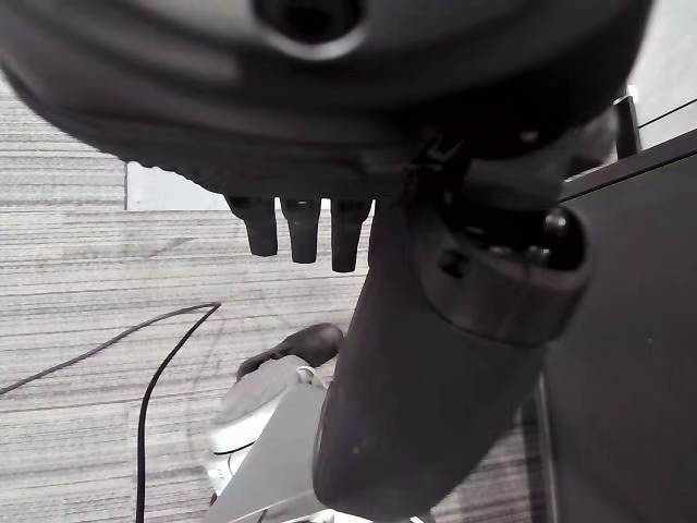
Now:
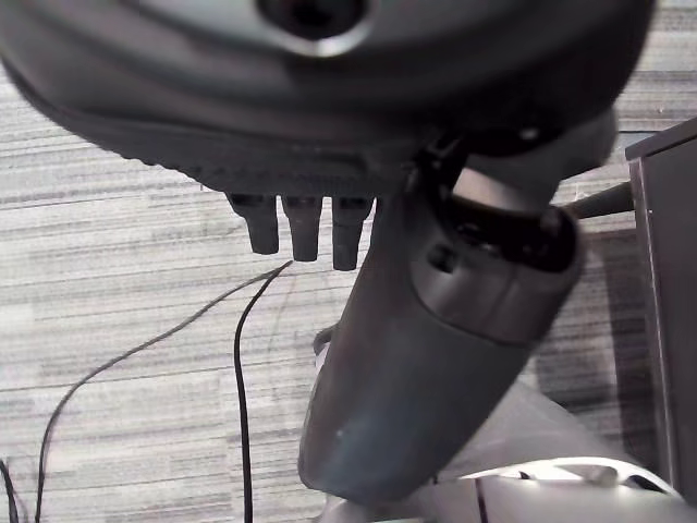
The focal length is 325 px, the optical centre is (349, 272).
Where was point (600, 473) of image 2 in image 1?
out of view
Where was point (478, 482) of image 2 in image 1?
out of view
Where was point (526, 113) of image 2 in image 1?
on the gripper
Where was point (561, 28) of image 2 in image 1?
on the gripper
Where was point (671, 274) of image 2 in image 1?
out of view
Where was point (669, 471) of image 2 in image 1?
out of view
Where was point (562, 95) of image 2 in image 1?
on the gripper
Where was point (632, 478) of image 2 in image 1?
out of view
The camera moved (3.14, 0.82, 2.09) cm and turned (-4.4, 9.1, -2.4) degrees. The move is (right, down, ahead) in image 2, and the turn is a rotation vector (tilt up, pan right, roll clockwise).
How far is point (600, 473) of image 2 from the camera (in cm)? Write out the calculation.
Same point in image 1: out of view, so can't triangulate
Estimated depth ≈ 56.6 cm
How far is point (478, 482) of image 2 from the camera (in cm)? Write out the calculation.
Same point in image 1: out of view, so can't triangulate
Estimated depth ≈ 57.1 cm
